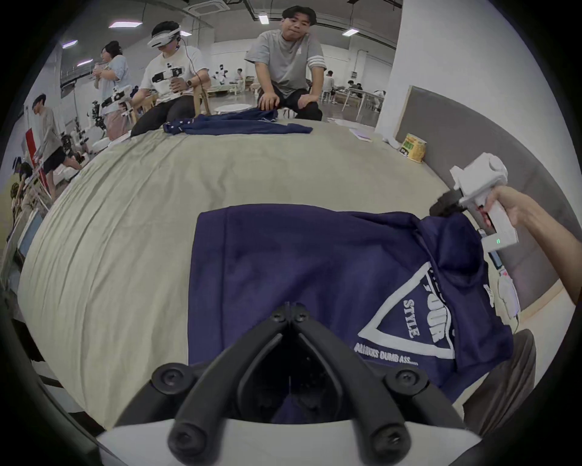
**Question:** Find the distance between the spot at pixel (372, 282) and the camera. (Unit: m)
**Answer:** Close to 0.213 meters.

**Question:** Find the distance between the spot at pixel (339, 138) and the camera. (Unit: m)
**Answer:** Close to 0.614 meters.

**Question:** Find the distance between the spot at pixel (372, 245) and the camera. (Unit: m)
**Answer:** Close to 0.251 meters.

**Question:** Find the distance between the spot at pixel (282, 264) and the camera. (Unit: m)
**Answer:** Close to 0.222 meters.

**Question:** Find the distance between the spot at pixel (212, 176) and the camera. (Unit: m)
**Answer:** Close to 0.349 meters.

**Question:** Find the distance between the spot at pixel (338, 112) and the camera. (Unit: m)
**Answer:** Close to 3.884 meters.

